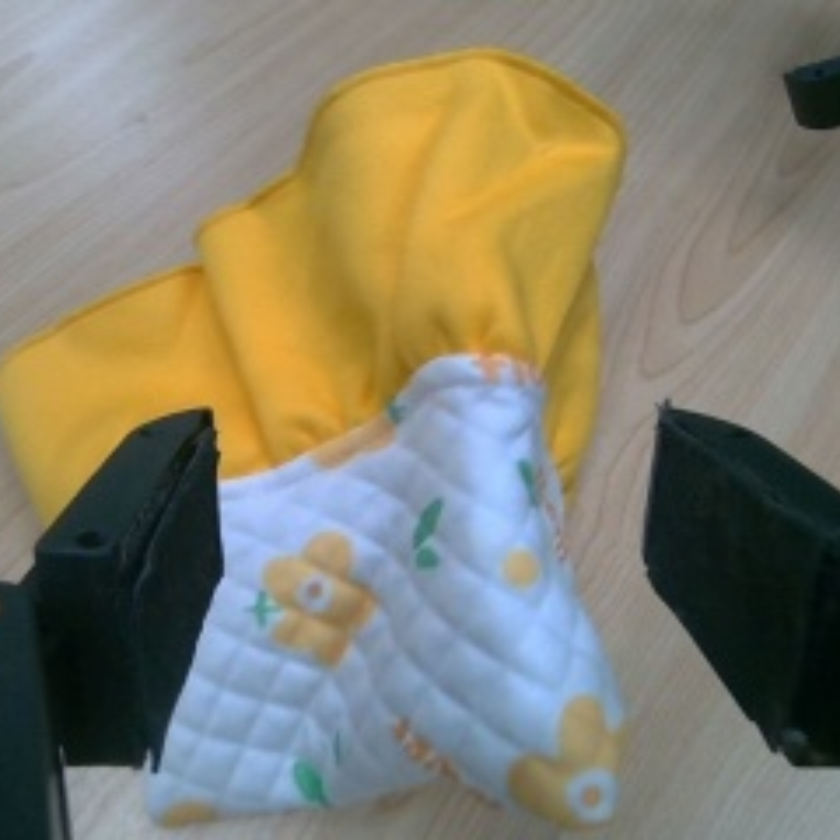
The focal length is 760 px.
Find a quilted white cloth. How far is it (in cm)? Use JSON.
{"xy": [400, 666], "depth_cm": 15.0}
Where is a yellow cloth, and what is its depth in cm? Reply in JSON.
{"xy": [400, 257], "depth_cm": 16.4}
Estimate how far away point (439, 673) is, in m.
0.142
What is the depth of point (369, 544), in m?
0.170
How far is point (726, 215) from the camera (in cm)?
28.3
